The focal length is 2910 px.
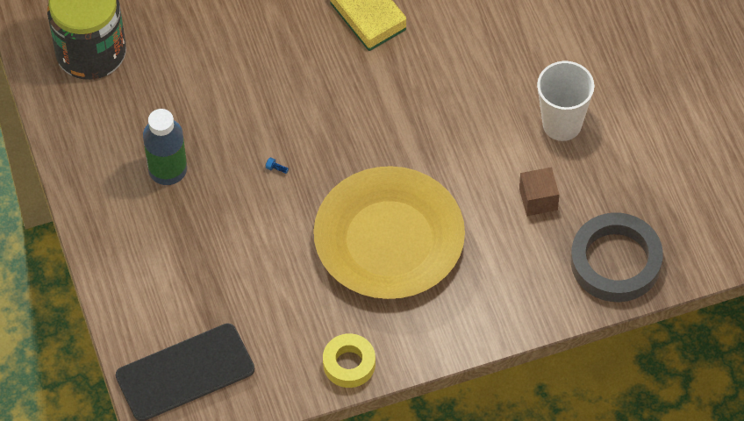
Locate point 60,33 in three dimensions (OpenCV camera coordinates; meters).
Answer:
(-0.383, -0.217, 3.573)

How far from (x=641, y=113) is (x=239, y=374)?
61.2 centimetres

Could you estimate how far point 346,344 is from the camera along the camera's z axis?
3.450 metres

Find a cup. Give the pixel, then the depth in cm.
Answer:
(564,98), 360.9 cm

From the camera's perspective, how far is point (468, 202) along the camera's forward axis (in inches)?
140.35

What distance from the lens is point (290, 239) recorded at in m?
3.542

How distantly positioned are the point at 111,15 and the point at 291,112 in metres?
0.256

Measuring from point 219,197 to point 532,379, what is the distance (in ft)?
2.639

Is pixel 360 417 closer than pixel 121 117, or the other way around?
pixel 121 117

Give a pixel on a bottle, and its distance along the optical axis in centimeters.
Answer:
(164, 148), 350.7 centimeters

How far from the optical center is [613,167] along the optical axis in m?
3.586

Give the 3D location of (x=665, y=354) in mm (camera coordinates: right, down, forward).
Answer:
(426, 210, 4224)

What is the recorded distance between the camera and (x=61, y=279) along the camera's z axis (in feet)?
14.088

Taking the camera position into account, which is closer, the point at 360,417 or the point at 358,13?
the point at 358,13

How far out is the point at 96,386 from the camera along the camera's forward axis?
420.8 cm

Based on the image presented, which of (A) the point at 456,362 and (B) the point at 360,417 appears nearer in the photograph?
(A) the point at 456,362

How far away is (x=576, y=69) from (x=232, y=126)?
43.4cm

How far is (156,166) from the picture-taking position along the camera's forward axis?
3.544m

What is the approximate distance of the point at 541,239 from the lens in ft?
11.608
